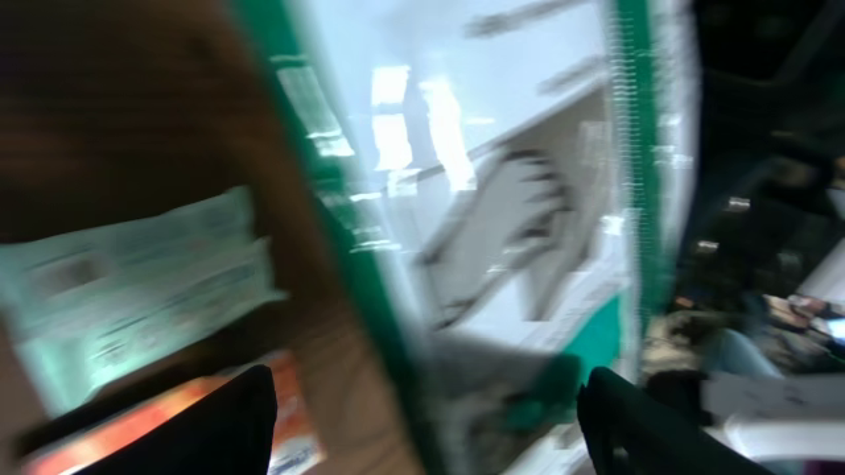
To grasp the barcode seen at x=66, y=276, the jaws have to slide left.
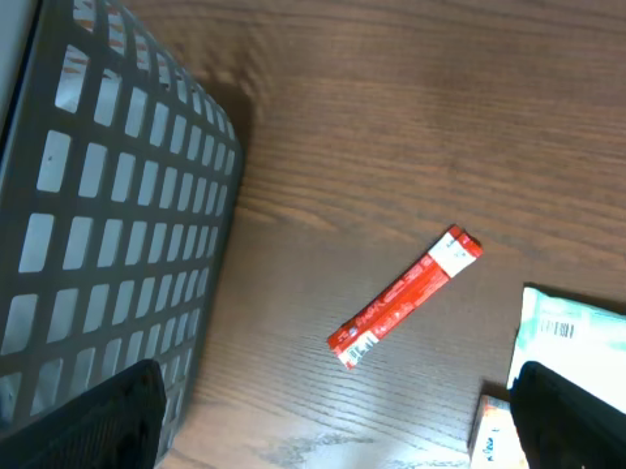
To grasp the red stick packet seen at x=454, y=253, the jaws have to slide right.
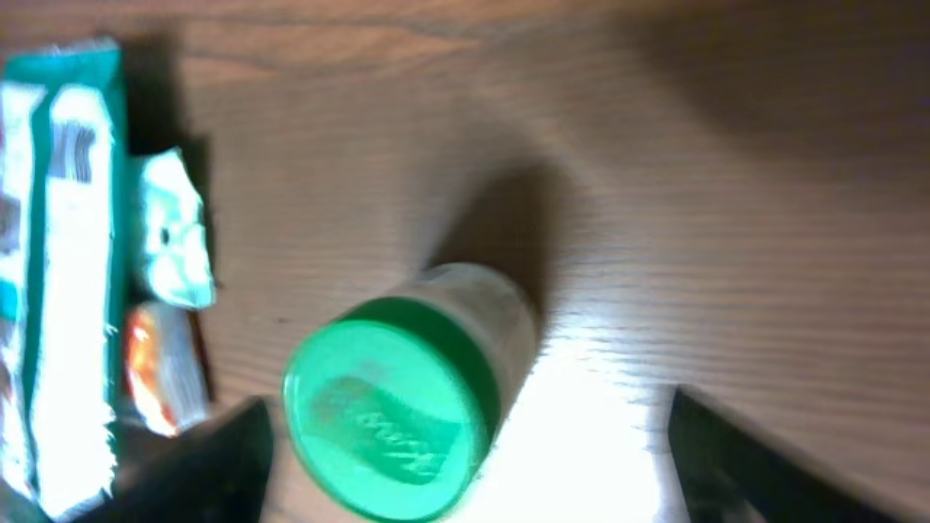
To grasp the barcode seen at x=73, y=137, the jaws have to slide left.
